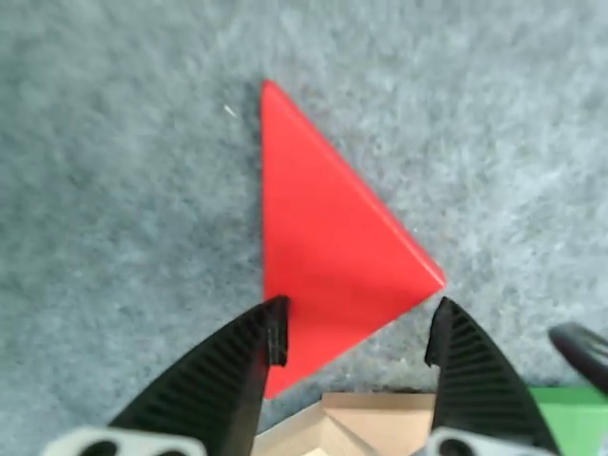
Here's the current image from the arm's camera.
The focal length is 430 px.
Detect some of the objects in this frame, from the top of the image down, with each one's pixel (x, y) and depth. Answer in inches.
- red triangular block: [347, 268], 4.5 in
- green block: [577, 418], 5.3 in
- beige wooden block: [341, 424], 5.5 in

